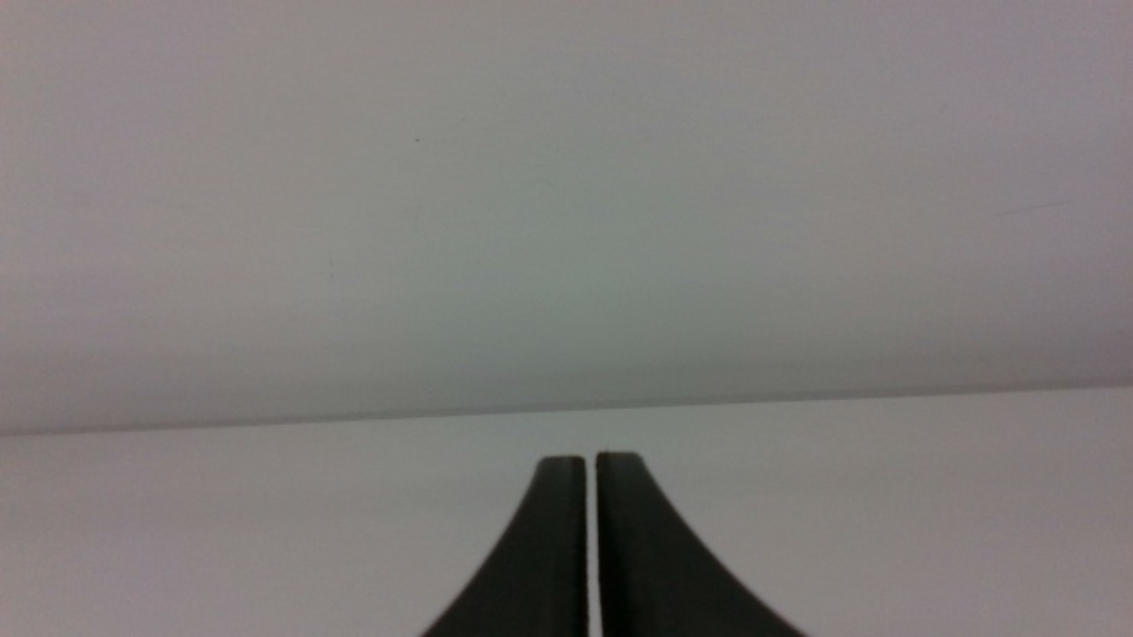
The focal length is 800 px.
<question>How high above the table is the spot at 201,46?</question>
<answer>~10.9 inches</answer>
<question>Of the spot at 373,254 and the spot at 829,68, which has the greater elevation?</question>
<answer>the spot at 829,68</answer>
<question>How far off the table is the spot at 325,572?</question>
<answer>~0.0 inches</answer>
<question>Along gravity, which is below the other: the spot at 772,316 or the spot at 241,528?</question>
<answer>the spot at 241,528</answer>
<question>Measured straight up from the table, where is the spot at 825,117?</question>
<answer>~8.0 inches</answer>
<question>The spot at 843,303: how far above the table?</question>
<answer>~2.2 inches</answer>
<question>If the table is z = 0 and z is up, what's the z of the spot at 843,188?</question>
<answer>~5.9 inches</answer>
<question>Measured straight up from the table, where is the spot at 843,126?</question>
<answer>~7.8 inches</answer>
